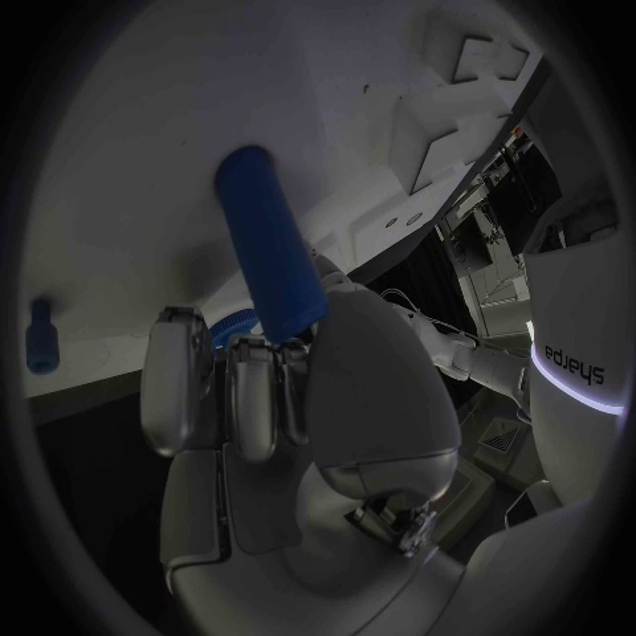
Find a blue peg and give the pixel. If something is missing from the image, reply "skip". (272, 253)
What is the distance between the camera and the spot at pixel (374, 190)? 10.6 cm
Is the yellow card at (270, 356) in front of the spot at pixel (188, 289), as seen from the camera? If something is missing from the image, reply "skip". skip
